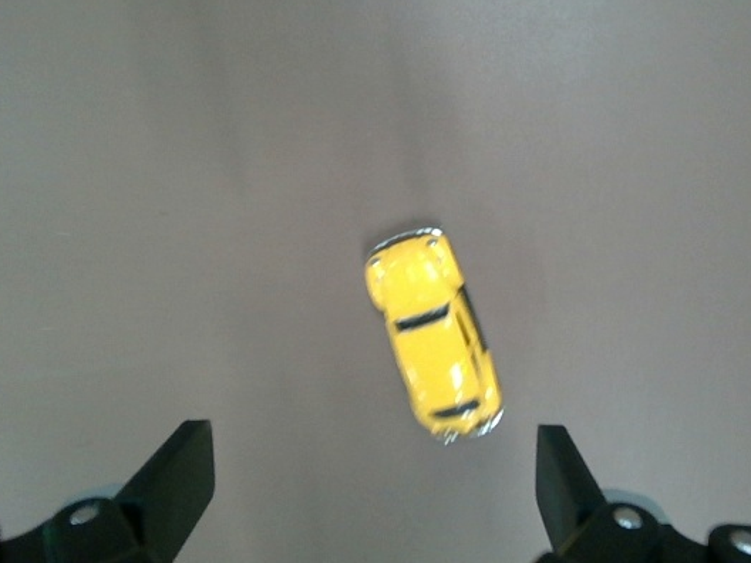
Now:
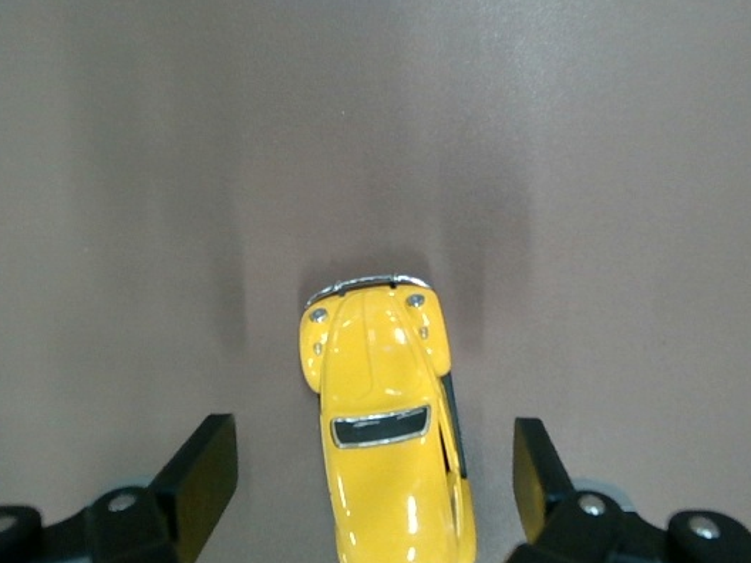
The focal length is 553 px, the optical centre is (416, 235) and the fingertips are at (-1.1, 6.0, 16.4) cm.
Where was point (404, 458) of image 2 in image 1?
[437, 335]
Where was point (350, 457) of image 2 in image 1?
[405, 339]
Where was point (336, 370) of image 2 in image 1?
[390, 293]
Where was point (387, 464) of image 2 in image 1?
[427, 340]
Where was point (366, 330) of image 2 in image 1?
[405, 267]
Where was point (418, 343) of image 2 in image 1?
[437, 269]
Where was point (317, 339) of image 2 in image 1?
[376, 276]
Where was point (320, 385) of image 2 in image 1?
[382, 305]
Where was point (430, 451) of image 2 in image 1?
[452, 329]
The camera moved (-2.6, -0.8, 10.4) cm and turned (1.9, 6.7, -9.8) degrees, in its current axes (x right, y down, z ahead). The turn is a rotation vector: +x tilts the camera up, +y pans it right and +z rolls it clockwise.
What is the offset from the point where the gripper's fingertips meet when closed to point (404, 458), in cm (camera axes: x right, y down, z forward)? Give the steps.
In image 1: (437, 335)
Lens distortion: small
With the camera's turn undone = (437, 335) rotated by (-1.9, -6.7, 9.8) degrees = (353, 351)
Disparity in y = 351 − 458 = -107 px
Pixels from centre = 351 − 235 = 116 px
Depth = (focal length × move down − pixels from centre × move ahead) ÷ disparity = (553 × (-0.8) − 116 × 10.4) ÷ (-107) = (-442.4 − 1206.4) ÷ (-107) = -1648.8 ÷ (-107) = 15.4 cm
Right of the camera = (x − centre x) × depth ÷ focal length = (404 − 416) × 15.4 ÷ 553 = -0.3 cm
Down from the camera = (y − centre y) × depth ÷ focal length = (458 − 235) × 15.4 ÷ 553 = 6.2 cm
From the fingertips = (right, down, depth) − fingertips = (-0.3, 6.2, 15.4) − (-1.1, 6.0, 16.4) = (0.8, 0.2, -1.0) cm
Between the fingers? yes
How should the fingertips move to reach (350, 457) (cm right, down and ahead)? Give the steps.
In image 1: (405, 339)
Lens distortion: small
With the camera's turn undone = (405, 339) rotated by (-1.9, -6.7, 9.8) degrees = (320, 350)
Disparity in y = 350 − 457 = -107 px
Pixels from centre = 350 − 235 = 115 px
Depth = (focal length × move down − pixels from centre × move ahead) ÷ disparity = (553 × (-0.8) − 115 × 10.4) ÷ (-107) = (-442.4 − 1196) ÷ (-107) = -1638.4 ÷ (-107) = 15.3 cm
Right of the camera = (x − centre x) × depth ÷ focal length = (350 − 416) × 15.3 ÷ 553 = -1.8 cm
Down from the camera = (y − centre y) × depth ÷ focal length = (457 − 235) × 15.3 ÷ 553 = 6.1 cm
From the fingertips = (right, down, depth) − fingertips = (-1.8, 6.1, 15.3) − (-1.1, 6.0, 16.4) = (-0.7, 0.1, -1.1) cm
Between the fingers? yes
